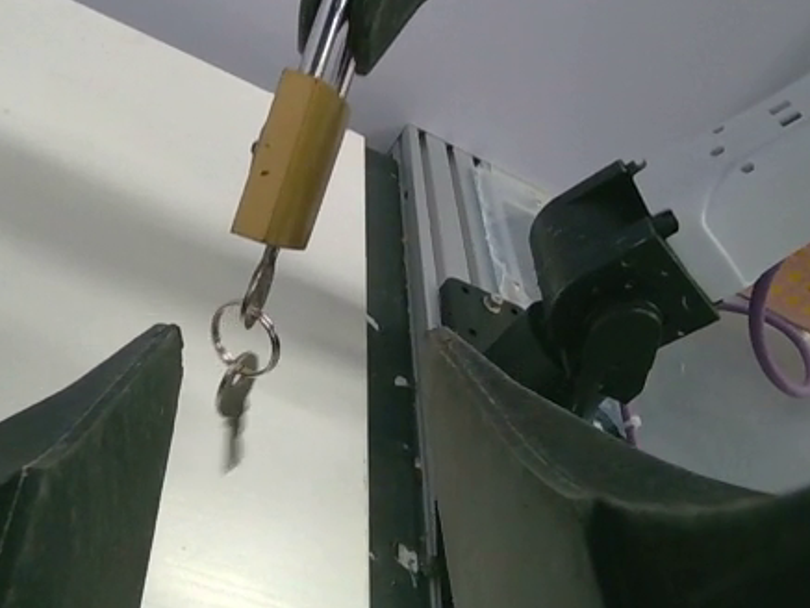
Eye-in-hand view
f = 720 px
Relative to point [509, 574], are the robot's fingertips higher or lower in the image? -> The robot's fingertips are higher in the image.
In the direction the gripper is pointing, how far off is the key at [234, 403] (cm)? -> About 8.2 cm along the axis.
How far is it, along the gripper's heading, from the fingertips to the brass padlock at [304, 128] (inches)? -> 0.6 in in the pointing direction.
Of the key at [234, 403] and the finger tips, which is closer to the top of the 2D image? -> The finger tips are closer to the top edge than the key at [234, 403].
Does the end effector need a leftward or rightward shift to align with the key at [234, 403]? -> The answer is left.
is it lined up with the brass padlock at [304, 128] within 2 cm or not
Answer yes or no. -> no
